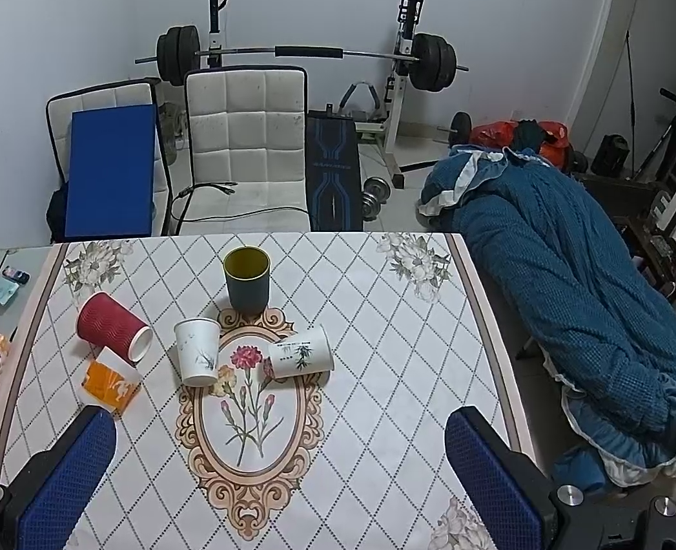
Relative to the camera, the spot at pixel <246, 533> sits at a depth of 433 millimetres.
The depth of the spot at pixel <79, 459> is 77 millimetres.
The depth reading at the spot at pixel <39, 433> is 458 millimetres.
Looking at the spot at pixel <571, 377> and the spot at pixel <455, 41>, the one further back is the spot at pixel <455, 41>.
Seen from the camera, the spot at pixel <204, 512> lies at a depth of 443 millimetres.
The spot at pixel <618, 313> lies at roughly 1254 millimetres from the camera.
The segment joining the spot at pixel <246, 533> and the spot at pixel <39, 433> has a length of 362 millimetres.
